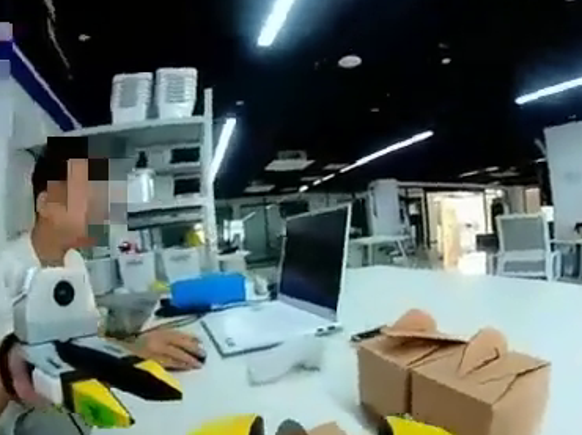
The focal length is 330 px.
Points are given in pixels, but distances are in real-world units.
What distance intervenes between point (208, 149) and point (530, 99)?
388.9 cm

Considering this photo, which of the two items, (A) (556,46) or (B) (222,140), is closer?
(A) (556,46)

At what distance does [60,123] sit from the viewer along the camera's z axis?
2705 millimetres

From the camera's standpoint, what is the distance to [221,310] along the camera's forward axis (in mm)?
962

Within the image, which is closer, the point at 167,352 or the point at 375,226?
the point at 167,352

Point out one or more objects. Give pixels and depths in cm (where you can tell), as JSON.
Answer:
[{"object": "seated person", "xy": [54, 234]}, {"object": "laptop", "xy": [312, 263], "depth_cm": 80.1}]

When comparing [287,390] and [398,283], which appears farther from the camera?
[398,283]

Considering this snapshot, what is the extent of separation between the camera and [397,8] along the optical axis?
2.225 m

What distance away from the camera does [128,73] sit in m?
2.844

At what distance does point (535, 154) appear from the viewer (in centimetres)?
438.4

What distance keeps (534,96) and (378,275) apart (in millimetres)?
3686

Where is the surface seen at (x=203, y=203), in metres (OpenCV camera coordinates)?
(-0.573, -0.102, 2.135)

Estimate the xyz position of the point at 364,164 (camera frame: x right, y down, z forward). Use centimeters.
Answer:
(128.1, -97.2, 576.5)

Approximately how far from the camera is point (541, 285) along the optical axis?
2.704 ft

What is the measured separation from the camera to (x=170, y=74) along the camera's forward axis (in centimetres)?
220.9

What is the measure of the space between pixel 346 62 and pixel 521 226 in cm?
228.2

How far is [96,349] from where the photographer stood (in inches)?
9.39

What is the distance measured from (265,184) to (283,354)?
18.421ft
